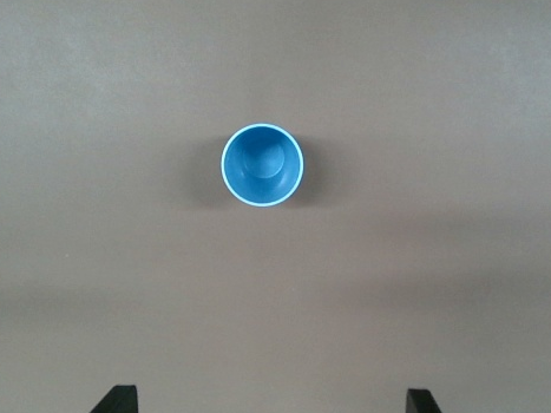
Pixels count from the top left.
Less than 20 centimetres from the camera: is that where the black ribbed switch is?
I can't see the black ribbed switch here.

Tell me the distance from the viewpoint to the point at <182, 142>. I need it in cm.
54.3 centimetres

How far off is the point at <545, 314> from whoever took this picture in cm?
57.3 centimetres

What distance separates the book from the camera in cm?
I can't find the book in this picture.

